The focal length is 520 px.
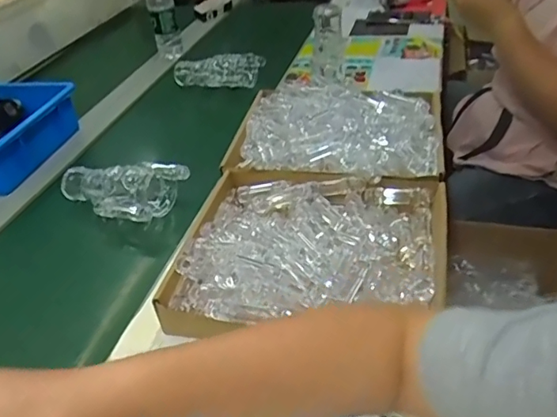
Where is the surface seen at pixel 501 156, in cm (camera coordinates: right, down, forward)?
(41.3, -9.6, 97.3)

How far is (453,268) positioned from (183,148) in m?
0.783

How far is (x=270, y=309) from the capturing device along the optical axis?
21.43 inches

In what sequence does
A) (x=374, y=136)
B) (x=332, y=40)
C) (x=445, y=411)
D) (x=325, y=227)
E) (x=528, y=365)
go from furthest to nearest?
(x=332, y=40)
(x=374, y=136)
(x=325, y=227)
(x=445, y=411)
(x=528, y=365)

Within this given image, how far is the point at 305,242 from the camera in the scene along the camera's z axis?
24.06 inches

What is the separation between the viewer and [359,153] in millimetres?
755

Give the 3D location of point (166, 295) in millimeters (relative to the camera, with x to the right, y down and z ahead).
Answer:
(-125, 98, 587)

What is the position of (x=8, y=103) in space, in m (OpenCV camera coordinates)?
(-0.558, -0.217, 1.084)

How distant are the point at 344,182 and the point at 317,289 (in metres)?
0.223

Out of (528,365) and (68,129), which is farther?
(68,129)

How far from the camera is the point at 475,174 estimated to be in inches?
39.19

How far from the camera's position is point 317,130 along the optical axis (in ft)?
2.653

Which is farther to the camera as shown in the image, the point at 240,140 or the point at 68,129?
the point at 68,129

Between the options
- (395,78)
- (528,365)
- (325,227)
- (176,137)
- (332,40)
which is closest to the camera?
(528,365)

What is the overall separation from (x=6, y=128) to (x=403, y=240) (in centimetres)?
75.6

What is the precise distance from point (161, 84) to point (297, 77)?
0.356 metres

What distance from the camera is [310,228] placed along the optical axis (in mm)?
643

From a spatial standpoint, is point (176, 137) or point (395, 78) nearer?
point (395, 78)

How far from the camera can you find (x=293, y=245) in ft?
1.977

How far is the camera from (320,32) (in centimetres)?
99.9

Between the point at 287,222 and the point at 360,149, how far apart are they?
0.195 meters

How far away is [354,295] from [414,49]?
35.40 inches

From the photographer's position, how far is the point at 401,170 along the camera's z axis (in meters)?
0.723
